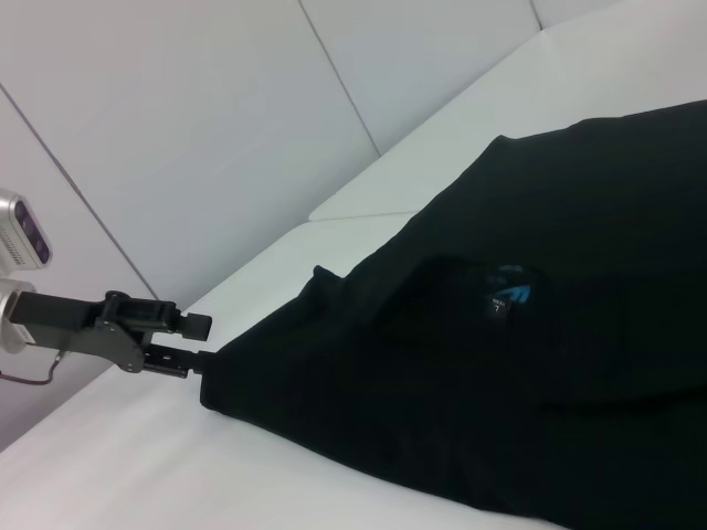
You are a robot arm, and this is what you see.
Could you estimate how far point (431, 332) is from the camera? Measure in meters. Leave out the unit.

0.461

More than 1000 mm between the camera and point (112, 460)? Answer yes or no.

no

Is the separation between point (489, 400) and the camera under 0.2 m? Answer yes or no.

no

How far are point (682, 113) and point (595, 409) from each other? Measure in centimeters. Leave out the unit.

35.4

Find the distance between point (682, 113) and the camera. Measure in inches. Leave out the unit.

22.4

